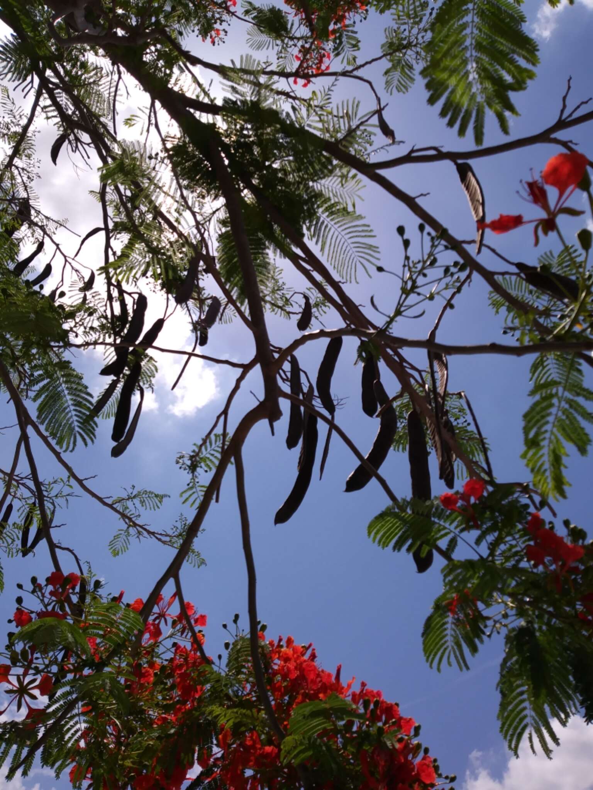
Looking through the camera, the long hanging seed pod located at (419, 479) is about 228 centimeters away.
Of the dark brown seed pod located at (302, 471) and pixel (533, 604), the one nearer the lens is pixel (533, 604).
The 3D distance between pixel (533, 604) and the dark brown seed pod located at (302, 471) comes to 106 centimeters.
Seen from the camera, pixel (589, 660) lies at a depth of 154 centimeters.
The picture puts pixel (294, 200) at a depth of 221 centimeters.
